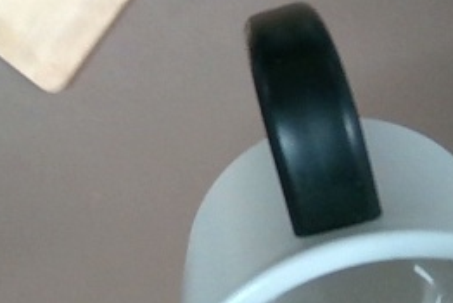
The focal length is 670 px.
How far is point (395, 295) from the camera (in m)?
0.199
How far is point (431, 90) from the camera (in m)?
0.516
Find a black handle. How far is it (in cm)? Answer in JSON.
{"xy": [306, 103], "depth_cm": 11.5}
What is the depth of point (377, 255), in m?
0.109
